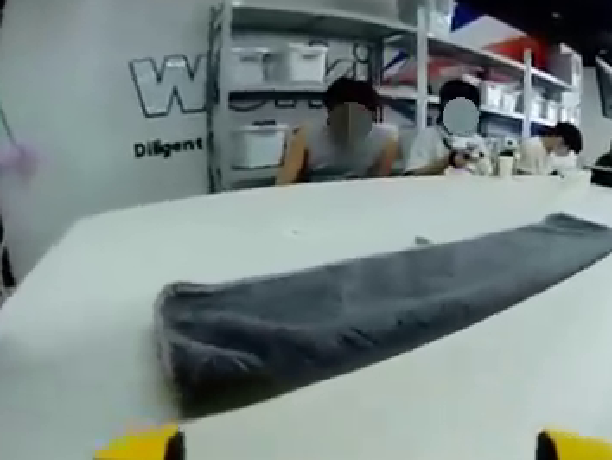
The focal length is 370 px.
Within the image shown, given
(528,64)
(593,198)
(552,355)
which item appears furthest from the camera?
(528,64)

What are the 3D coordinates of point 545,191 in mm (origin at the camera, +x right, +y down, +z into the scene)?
(869, -168, 1138)

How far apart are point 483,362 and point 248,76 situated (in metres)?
2.407

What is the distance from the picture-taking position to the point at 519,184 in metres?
1.275

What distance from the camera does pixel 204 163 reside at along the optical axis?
260.2 cm

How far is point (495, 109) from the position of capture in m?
3.353

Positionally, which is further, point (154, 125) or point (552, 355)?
point (154, 125)

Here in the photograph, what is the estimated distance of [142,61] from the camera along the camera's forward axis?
2275mm

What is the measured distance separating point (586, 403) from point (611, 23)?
5584mm

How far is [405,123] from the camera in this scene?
119.70 inches

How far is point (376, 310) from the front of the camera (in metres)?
0.297

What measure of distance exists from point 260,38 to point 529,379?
9.326ft

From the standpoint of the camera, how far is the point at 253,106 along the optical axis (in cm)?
263.7

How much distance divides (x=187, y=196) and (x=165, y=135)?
1.566 feet

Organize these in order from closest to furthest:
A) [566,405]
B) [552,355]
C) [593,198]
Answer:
[566,405], [552,355], [593,198]

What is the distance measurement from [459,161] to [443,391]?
187.0 cm

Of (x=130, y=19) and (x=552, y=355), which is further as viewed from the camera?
(x=130, y=19)

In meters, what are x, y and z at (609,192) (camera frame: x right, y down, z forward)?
(1.322, -0.213, 1.208)

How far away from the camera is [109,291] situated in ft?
1.416

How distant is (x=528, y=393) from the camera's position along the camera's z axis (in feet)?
0.634

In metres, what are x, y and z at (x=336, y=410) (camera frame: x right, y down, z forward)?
(0.016, 0.112, 0.208)

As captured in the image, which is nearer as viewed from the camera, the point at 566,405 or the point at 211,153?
the point at 566,405

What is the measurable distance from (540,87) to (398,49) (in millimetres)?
2321
